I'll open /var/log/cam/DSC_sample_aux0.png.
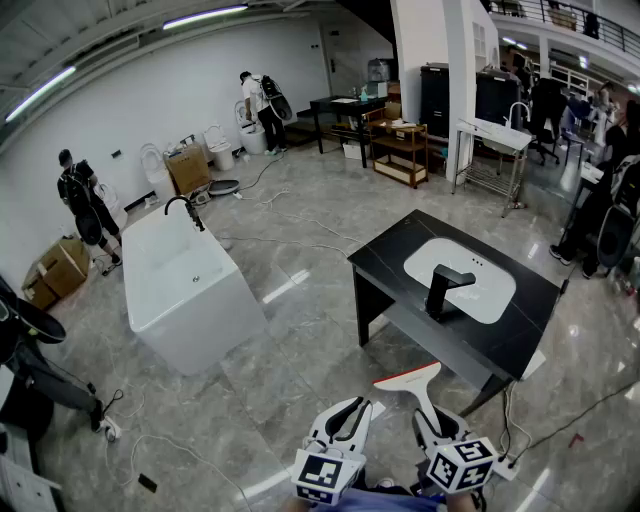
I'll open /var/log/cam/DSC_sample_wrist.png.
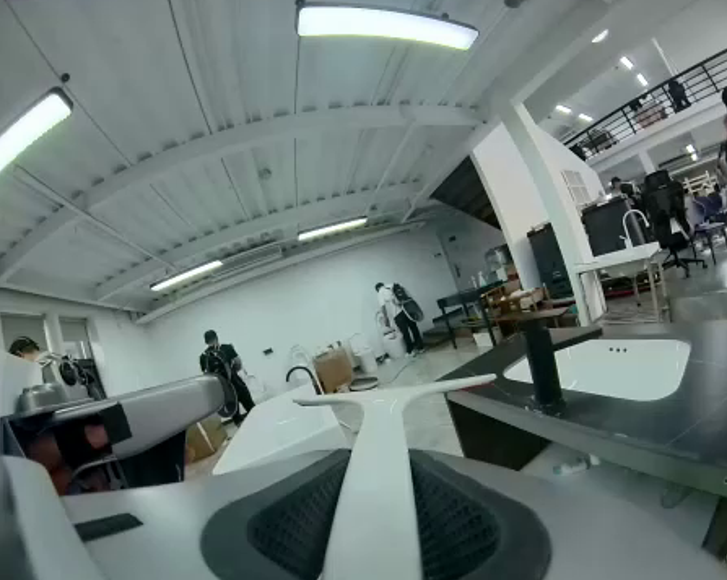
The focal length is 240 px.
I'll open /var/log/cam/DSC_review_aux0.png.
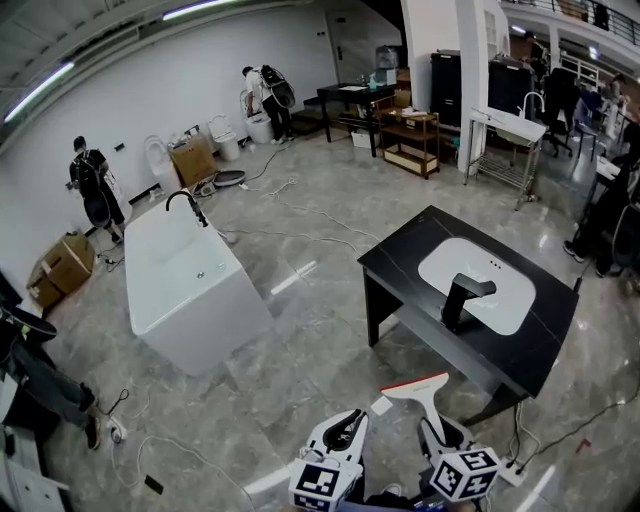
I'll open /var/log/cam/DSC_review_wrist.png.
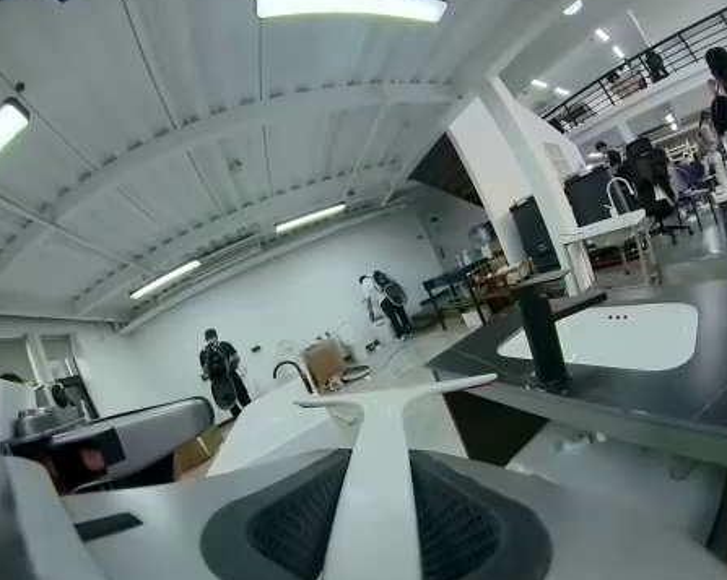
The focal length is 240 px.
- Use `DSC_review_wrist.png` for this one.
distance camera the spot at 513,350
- 0.55 m.
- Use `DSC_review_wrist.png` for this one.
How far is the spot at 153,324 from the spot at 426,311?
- 5.70 m.
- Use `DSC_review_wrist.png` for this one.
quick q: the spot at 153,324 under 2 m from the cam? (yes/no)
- No.
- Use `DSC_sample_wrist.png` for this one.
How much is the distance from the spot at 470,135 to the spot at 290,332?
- 4.44 m.
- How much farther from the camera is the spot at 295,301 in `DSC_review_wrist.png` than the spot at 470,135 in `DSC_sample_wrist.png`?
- 2.04 m.
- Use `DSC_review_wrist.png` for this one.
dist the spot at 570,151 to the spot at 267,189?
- 5.64 m.
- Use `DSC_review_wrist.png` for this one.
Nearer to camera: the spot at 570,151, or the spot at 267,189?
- The spot at 267,189.
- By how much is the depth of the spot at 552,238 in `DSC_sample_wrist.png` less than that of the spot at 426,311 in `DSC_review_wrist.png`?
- 2.79 m.
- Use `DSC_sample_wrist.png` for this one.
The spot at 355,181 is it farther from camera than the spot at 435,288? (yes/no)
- No.
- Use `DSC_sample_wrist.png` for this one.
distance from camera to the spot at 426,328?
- 5.30 m.
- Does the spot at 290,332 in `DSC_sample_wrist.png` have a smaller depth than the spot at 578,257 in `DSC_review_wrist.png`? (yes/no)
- No.
